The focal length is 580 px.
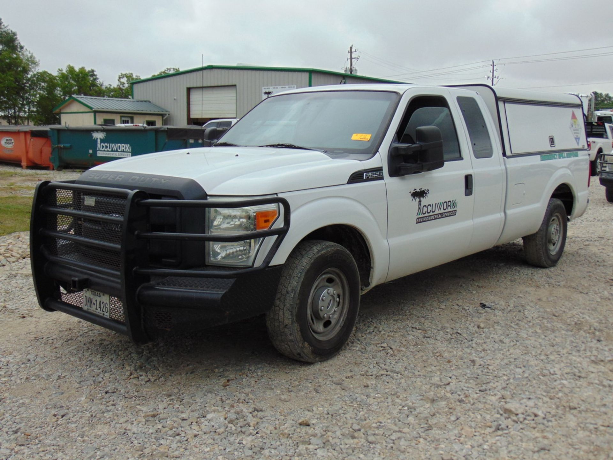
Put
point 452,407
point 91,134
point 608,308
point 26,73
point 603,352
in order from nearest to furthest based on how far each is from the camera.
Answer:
point 452,407 → point 603,352 → point 608,308 → point 91,134 → point 26,73

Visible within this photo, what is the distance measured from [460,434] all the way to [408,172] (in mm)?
2035

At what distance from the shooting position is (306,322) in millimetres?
3832

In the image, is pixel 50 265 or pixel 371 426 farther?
pixel 50 265

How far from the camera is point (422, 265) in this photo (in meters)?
4.94

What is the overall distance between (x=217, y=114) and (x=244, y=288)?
32.4m

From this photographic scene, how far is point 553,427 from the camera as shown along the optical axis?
10.6ft

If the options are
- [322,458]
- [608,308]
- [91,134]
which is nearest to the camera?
[322,458]

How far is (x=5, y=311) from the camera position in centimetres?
511

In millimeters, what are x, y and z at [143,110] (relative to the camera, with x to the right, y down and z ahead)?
(-10687, -7840, 37719)

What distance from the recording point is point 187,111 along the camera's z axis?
120ft

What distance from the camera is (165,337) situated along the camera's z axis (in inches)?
163

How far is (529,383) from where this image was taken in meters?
3.78

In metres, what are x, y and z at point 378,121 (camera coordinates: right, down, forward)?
(0.57, -0.86, 4.58)

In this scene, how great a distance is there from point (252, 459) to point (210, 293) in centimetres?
94

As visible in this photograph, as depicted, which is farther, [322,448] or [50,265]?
[50,265]

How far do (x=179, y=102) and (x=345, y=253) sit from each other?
35086 mm

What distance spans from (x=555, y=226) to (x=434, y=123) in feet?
9.39

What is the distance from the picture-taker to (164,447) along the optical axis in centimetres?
301

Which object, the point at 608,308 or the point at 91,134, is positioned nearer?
the point at 608,308

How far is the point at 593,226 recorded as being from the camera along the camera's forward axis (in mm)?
10289

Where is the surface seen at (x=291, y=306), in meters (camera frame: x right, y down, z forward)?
(-0.10, 0.49, 3.70)

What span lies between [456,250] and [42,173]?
17.8 m
